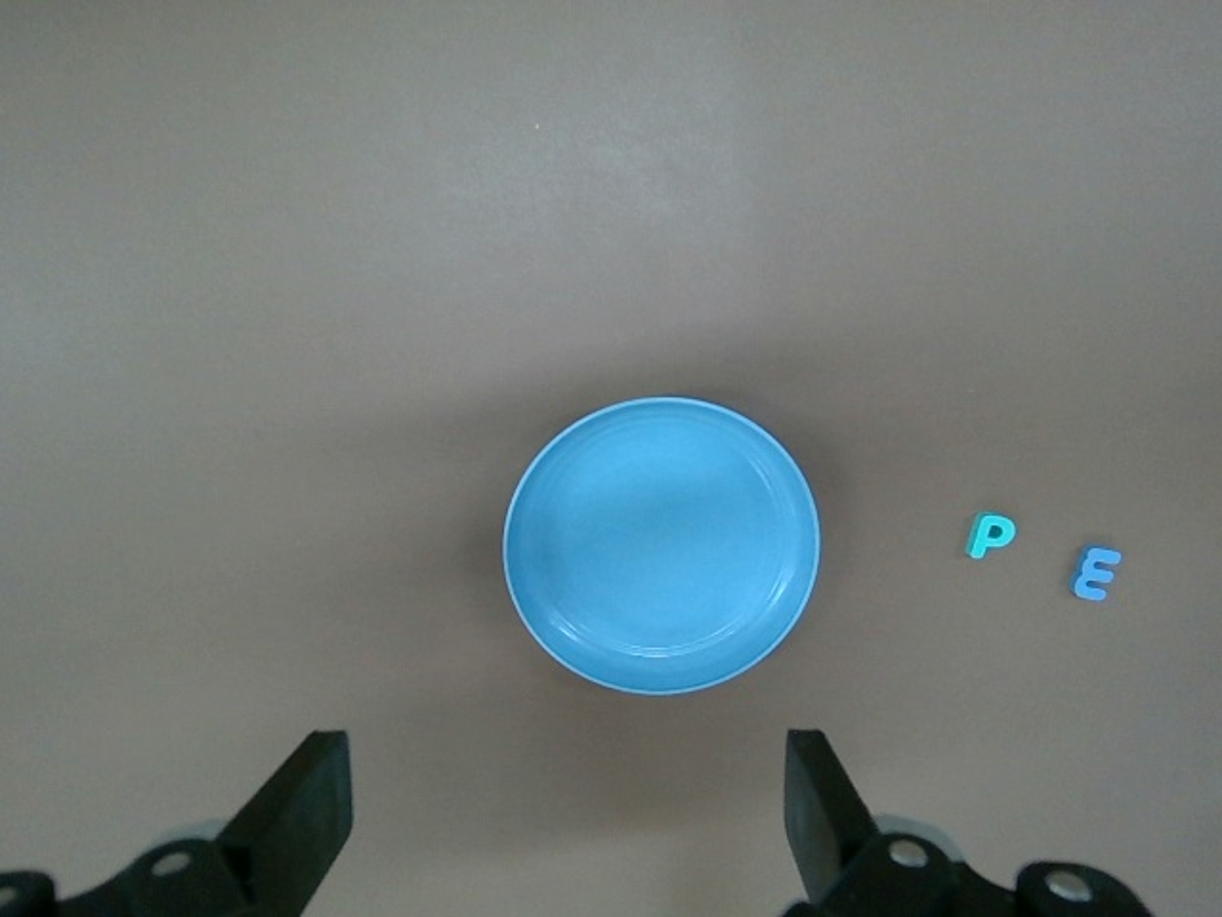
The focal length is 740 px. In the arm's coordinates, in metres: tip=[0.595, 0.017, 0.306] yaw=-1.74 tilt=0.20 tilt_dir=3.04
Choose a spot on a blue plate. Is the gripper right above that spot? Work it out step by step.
Blue plate: pixel (663, 520)
Going straight down, the gripper lands at: (592, 429)
Gap right in the image ~ 0.043 m
Gap up in the image ~ -0.063 m
Image right, in the arm's axes = (cos(yaw), sin(yaw)) = (cos(-1.74), sin(-1.74)) = (-0.168, -0.986)
Image up, in the arm's axes = (-sin(yaw), cos(yaw)) = (0.986, -0.168)
Move = gap right * image right + gap up * image up = 0.043 * (-0.168, -0.986) + (-0.063) * (0.986, -0.168) = (-0.069, -0.032) m
Goal = tip + move = (0.595, 0.017) + (-0.069, -0.032) = (0.526, -0.015) m
Distance to move = sqrt((-0.069)**2 + (-0.032)**2) = 0.076 m
Lined up (within 0.02 m)? 0.076 >= 0.02, so no
